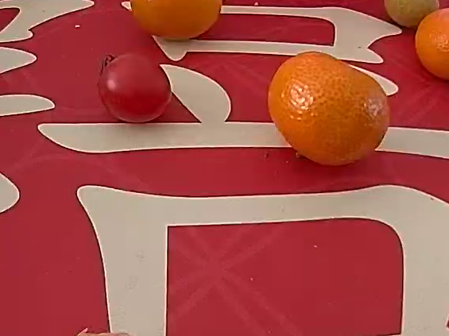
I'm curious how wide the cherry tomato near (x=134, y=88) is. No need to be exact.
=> 2 centimetres
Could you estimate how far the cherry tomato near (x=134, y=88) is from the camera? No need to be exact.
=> 15 centimetres
